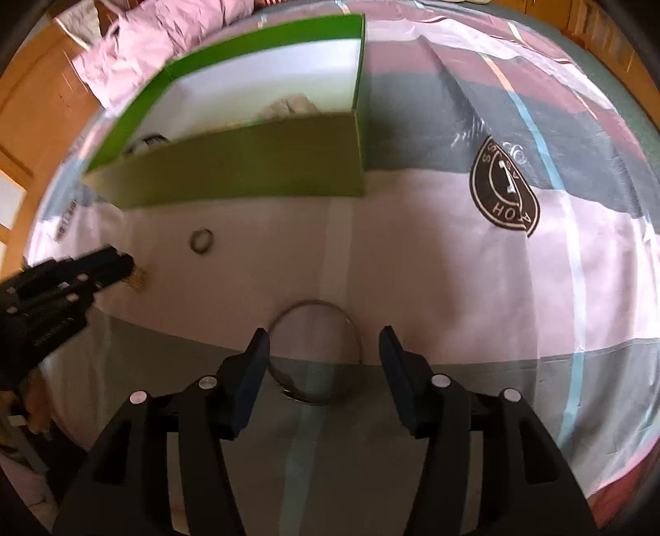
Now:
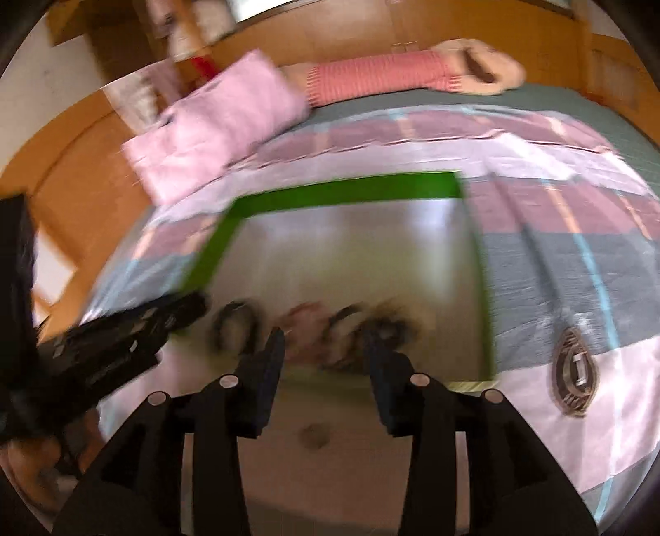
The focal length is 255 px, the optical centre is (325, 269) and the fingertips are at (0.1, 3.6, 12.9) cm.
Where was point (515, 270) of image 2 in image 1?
[429, 98]
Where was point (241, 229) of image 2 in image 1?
[168, 89]
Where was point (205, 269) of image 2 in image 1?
[130, 121]
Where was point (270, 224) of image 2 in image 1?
[195, 85]
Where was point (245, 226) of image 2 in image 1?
[172, 87]
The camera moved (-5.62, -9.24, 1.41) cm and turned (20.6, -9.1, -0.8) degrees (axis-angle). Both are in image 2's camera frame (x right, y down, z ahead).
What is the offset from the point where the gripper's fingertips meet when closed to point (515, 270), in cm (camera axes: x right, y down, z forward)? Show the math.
Same point in image 1: (429, 98)
Lens distortion: too large to triangulate
Depth by eye ≈ 20.4 cm
Right of the camera ≈ 19.2 cm
Down from the camera ≈ 0.1 cm
From the fingertips = (right, down, depth) - fingertips = (19.2, 0.1, 20.4) - (0.1, 3.6, 12.9) = (19.1, -3.5, 7.5) cm
Would the fingertips close on that exact spot? no
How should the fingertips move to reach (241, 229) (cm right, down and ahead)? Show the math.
Same point in image 1: (168, 89)
Lens distortion: too large to triangulate
Depth by eye ≈ 32.6 cm
Right of the camera ≈ -11.3 cm
Down from the camera ≈ -5.4 cm
From the fingertips = (right, down, depth) - fingertips = (-11.3, -5.4, 32.6) - (0.1, 3.6, 12.9) = (-11.4, -9.0, 19.7) cm
Would the fingertips close on that exact spot? no
